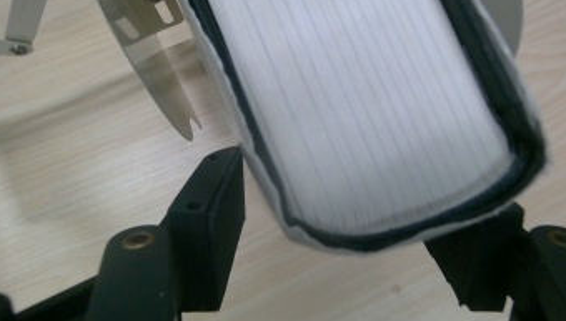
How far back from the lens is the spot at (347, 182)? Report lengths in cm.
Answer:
The depth is 8.6 cm.
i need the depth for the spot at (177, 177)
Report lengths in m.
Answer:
About 0.255 m.
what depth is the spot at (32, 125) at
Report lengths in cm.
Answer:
That's 25.5 cm.
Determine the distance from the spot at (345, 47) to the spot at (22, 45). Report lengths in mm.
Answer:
Looks like 205 mm.
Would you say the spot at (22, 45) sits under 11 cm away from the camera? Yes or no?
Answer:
No.
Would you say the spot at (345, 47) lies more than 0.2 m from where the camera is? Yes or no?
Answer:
No.
